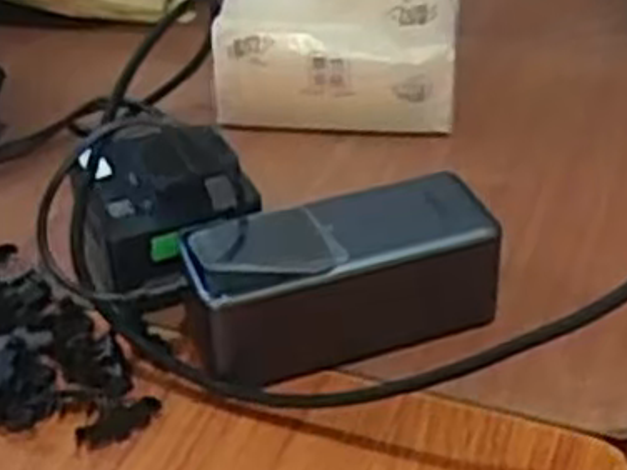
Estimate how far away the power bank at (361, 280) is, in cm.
47.3
